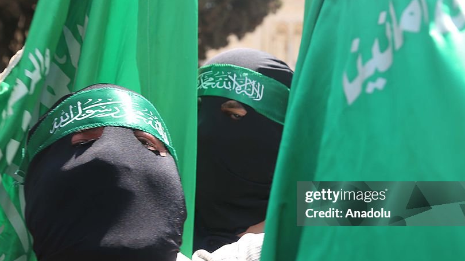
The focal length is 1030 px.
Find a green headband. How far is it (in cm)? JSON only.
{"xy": [99, 116], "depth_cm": 136.5}
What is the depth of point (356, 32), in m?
1.017
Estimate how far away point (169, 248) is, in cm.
130.7
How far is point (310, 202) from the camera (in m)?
1.016
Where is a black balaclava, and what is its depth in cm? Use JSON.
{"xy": [104, 219], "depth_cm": 130.0}
